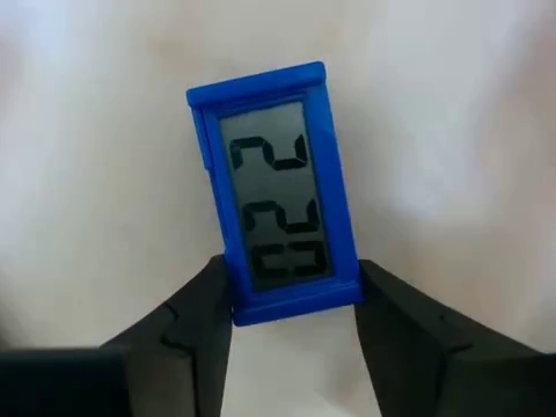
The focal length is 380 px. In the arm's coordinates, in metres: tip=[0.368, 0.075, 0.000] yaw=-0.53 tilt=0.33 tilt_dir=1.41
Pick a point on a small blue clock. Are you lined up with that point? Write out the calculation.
Small blue clock: pixel (276, 191)
Spot straight below the gripper: (294, 274)
Error right in the image ~ -0.005 m
Error up in the image ~ 0.024 m
Image right, in the arm's axes = (cos(yaw), sin(yaw)) = (cos(-0.53), sin(-0.53)) = (0.863, -0.506)
Image up, in the arm's axes = (-sin(yaw), cos(yaw)) = (0.506, 0.863)
Move = error right * image right + error up * image up = -0.005 * (0.863, -0.506) + 0.024 * (0.506, 0.863) = (0.008, 0.023) m
New position = tip + move = (0.368, 0.075) + (0.008, 0.023) = (0.376, 0.098) m
Distance to move = sqrt(0.008**2 + 0.023**2) = 0.024 m
Lined up (within 0.02 m)? 0.024 >= 0.02, so no
